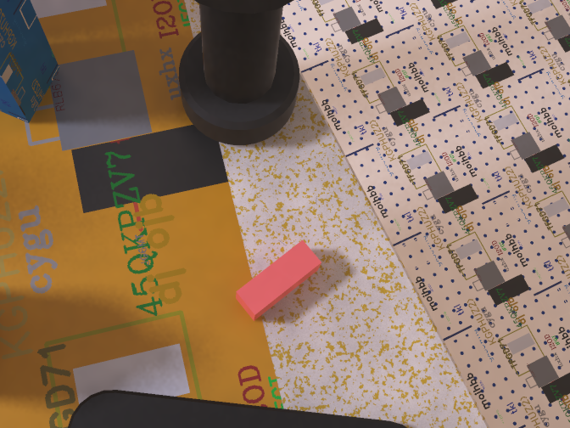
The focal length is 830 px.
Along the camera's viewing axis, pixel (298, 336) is 534 mm out.
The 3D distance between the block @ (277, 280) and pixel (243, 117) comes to 107 mm.
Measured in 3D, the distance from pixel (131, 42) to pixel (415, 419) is 319 mm.
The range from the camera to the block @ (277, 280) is 520 mm.
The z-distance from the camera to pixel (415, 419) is 524 mm.
